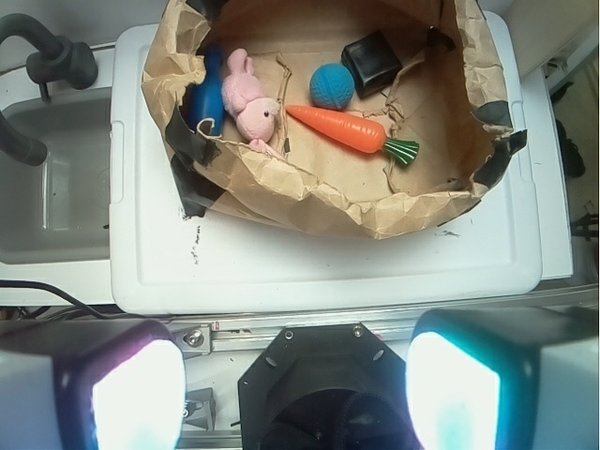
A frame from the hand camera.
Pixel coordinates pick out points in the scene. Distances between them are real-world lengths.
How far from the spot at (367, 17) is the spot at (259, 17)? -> 107 mm
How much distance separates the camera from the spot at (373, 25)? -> 298 mm
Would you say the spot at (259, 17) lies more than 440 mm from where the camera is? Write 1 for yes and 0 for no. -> 0
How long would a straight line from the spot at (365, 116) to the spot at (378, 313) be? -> 191 mm
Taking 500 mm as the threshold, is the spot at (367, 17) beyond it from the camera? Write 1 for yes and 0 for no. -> 0
